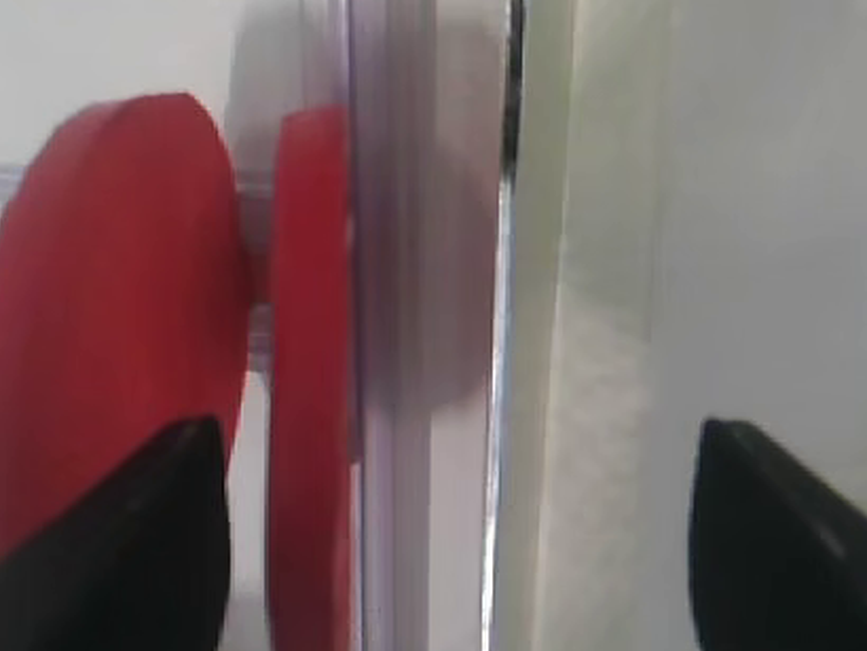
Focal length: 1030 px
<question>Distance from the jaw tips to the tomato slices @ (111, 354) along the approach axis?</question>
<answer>about 0.8 centimetres</answer>
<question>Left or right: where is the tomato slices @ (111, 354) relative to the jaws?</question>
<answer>left</answer>
